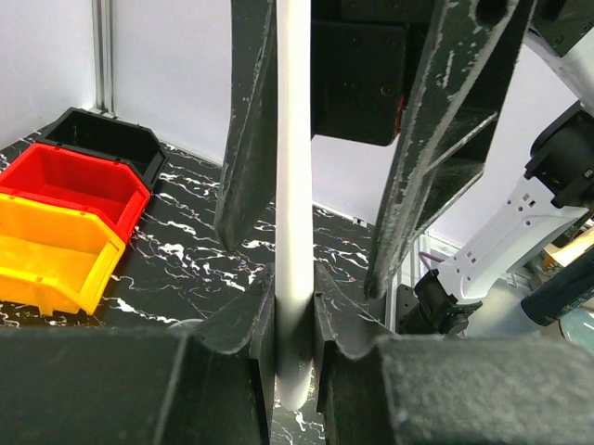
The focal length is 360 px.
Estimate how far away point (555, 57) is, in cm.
23.7
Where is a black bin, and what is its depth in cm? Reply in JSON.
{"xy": [83, 132], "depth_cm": 67.1}
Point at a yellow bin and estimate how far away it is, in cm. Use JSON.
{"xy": [60, 254], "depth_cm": 52.3}
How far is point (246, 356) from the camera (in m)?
0.067
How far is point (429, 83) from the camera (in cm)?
9.9
